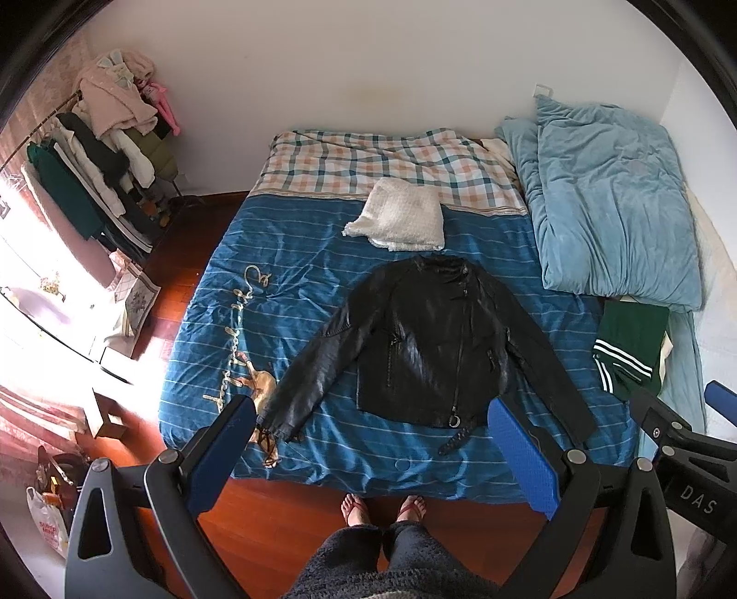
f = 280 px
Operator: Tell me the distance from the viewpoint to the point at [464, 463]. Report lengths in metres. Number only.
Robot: 0.522
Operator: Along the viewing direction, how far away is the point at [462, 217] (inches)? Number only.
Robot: 35.1
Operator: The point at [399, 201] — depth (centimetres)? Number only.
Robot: 82.8
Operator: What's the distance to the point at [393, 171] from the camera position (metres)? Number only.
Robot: 1.013
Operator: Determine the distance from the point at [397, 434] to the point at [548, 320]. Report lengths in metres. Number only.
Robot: 0.521
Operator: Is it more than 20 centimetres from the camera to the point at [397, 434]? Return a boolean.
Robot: True
